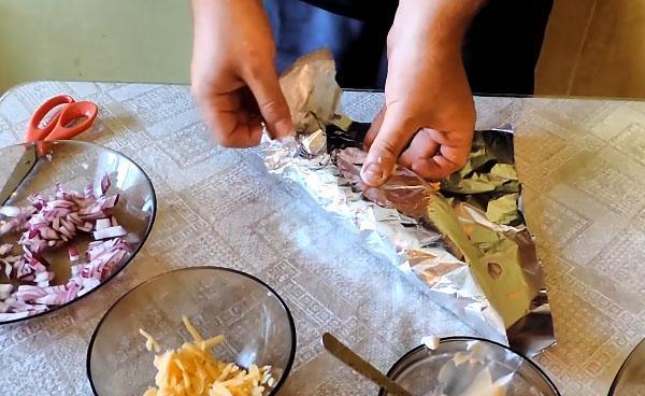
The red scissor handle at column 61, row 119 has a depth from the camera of 119.7cm.
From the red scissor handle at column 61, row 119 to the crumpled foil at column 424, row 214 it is 40.7cm.
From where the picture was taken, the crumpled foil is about 102.9cm away.
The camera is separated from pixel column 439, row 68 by 103.7cm.
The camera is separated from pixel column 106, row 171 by 113.8cm.
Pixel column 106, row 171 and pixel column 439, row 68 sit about 34.3cm from each other.
